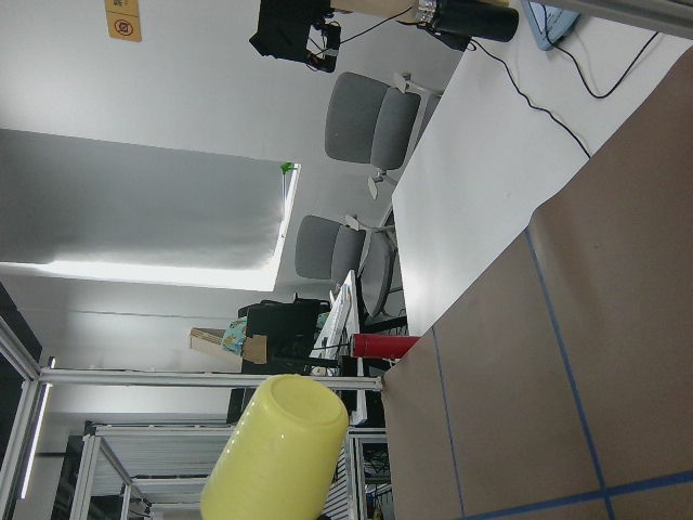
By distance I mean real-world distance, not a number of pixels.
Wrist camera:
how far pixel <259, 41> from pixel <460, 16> 46.6 cm
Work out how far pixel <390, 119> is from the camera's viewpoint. 240.7 cm
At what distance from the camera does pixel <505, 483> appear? 82.5 cm
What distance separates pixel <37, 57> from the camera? 260.4 cm
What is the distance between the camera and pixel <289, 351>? 229.3 cm
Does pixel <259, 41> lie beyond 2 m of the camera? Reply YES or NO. NO
